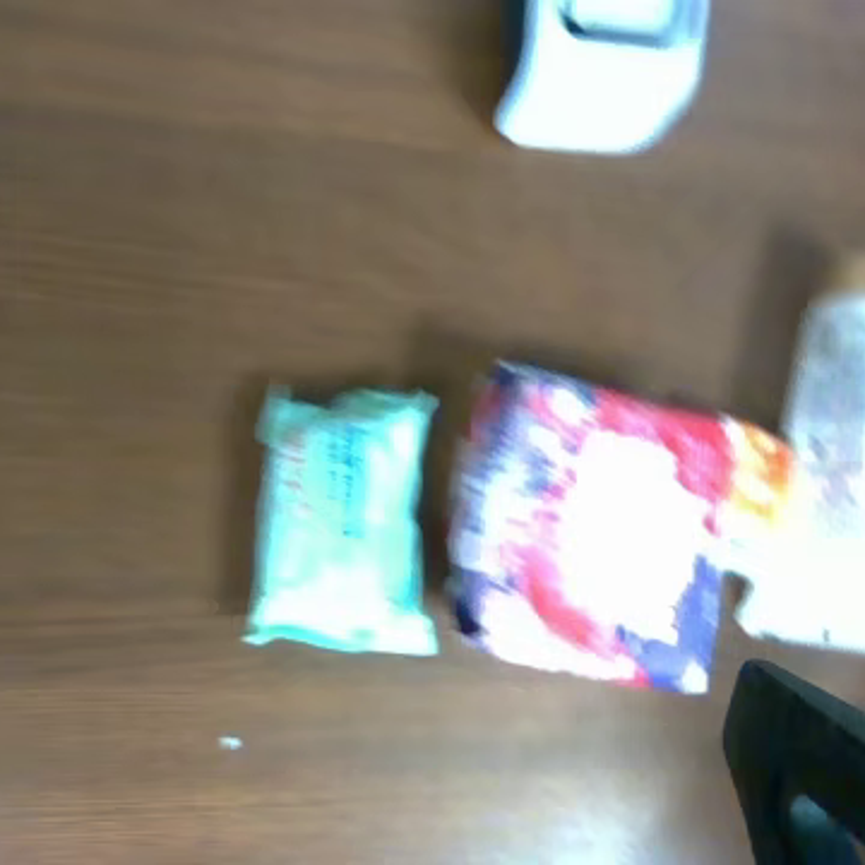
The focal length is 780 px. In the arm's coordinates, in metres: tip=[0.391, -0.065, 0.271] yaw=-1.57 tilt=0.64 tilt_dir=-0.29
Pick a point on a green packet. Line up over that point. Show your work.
Green packet: at (337, 544)
Spot straight below the gripper: (222, 593)
Gap right in the picture ≈ 0.048 m
Gap up in the picture ≈ 0.023 m
Picture right, in the arm's axes = (cos(yaw), sin(yaw)) = (cos(-1.57), sin(-1.57)) = (0.001, -1.000)
Picture up, in the arm's axes = (-sin(yaw), cos(yaw)) = (1.000, 0.001)
Move = gap right × picture right + gap up × picture up = 0.048 × (0.001, -1.000) + 0.023 × (1.000, 0.001) = (0.023, -0.048) m
Target = tip + move = (0.391, -0.065) + (0.023, -0.048) = (0.414, -0.113) m
Length of the move = √(0.023² + (-0.048)²) = 0.053 m
Lined up before the move (within 0.02 m)? 0.053 ≥ 0.02, so no
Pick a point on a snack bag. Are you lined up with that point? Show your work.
Snack bag: at (599, 491)
Spot straight below the gripper: (222, 593)
Gap right in the picture ≈ 0.163 m
Gap up in the picture ≈ 0.048 m
Picture right, in the arm's axes = (cos(yaw), sin(yaw)) = (cos(-1.57), sin(-1.57)) = (0.001, -1.000)
Picture up, in the arm's axes = (-sin(yaw), cos(yaw)) = (1.000, 0.001)
Move = gap right × picture right + gap up × picture up = 0.163 × (0.001, -1.000) + 0.048 × (1.000, 0.001) = (0.048, -0.163) m
Target = tip + move = (0.391, -0.065) + (0.048, -0.163) = (0.439, -0.228) m
Length of the move = √(0.048² + (-0.163)²) = 0.170 m
Lined up (within 0.02 m)? 0.170 ≥ 0.02, so no
